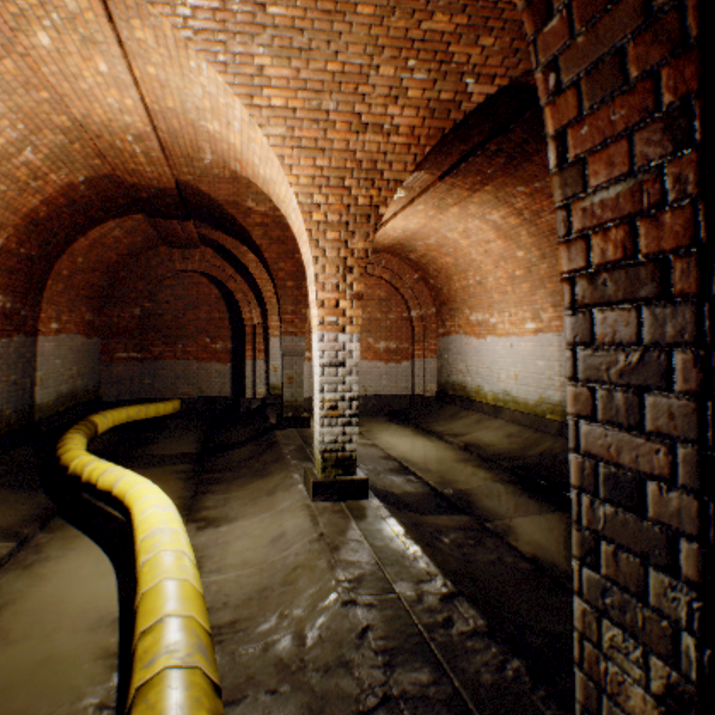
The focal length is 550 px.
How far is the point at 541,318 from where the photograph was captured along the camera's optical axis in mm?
10811

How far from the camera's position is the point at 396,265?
1610 centimetres

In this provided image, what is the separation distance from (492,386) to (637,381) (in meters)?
12.1

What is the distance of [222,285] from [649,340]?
15454 mm

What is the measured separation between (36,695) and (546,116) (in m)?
4.17

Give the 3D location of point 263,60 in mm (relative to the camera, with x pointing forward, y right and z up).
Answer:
(4556, -806, 2541)

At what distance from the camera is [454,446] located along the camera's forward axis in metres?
11.5

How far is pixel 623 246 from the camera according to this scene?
123 centimetres

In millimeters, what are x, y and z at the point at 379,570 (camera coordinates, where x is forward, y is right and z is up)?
(4152, 159, -1590)

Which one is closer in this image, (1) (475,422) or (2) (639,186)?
(2) (639,186)

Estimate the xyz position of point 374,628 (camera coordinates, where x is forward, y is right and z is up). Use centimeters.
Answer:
(332, 10, -162)

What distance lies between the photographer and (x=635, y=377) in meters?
1.22

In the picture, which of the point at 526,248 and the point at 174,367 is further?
the point at 174,367

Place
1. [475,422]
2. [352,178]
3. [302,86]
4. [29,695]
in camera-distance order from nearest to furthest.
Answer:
[29,695] < [302,86] < [352,178] < [475,422]

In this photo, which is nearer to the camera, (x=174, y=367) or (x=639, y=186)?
(x=639, y=186)

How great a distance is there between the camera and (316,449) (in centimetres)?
622

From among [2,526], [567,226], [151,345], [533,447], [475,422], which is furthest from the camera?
[151,345]

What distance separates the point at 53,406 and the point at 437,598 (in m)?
9.88

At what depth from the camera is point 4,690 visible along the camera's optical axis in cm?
341

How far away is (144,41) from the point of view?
4.58m

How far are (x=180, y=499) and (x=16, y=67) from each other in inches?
215

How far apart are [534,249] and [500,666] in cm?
856

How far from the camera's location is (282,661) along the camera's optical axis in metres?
3.35
